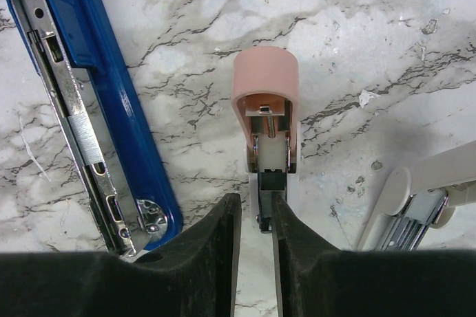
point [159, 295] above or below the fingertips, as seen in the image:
below
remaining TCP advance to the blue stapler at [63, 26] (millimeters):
48
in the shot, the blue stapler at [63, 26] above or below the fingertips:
above
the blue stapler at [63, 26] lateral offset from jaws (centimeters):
left by 8.4
